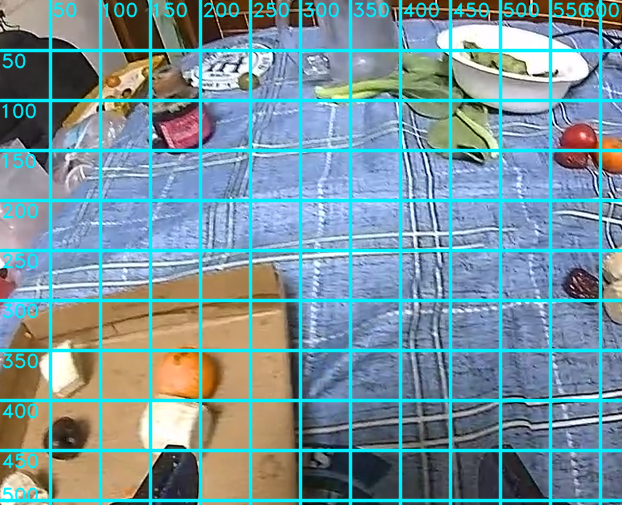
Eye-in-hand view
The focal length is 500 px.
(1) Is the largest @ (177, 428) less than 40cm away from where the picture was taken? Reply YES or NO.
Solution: YES
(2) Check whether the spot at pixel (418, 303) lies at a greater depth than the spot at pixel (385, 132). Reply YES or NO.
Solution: NO
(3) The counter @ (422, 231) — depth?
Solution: 35.2cm
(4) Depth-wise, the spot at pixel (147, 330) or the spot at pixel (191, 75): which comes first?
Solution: the spot at pixel (147, 330)
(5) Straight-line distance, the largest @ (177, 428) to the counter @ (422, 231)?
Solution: 21.6cm
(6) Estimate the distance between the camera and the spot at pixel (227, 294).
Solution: 31.5cm
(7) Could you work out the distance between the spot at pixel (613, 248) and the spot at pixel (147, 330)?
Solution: 34.0cm
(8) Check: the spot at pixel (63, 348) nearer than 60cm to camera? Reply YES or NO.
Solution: YES
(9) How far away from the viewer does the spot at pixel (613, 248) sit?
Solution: 31.1cm
